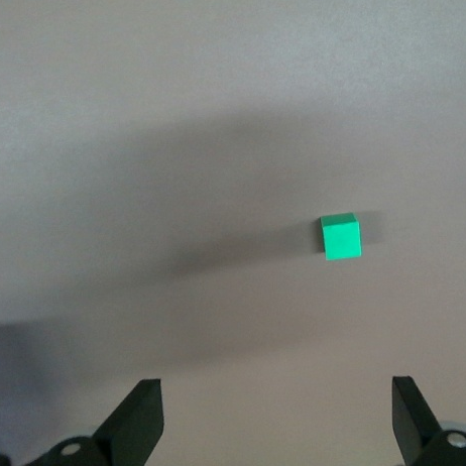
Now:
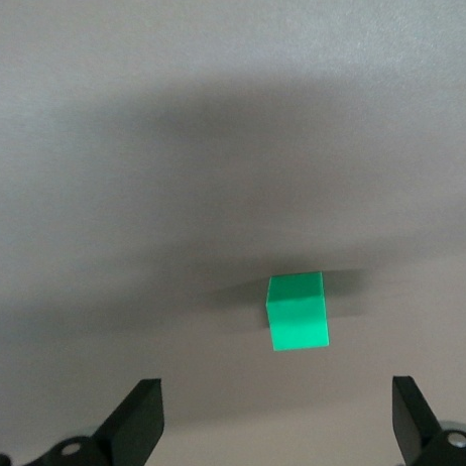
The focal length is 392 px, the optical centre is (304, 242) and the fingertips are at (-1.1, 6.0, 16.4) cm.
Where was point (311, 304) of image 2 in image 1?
[351, 227]
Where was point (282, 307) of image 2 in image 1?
[332, 229]
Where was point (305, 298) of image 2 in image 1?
[346, 223]
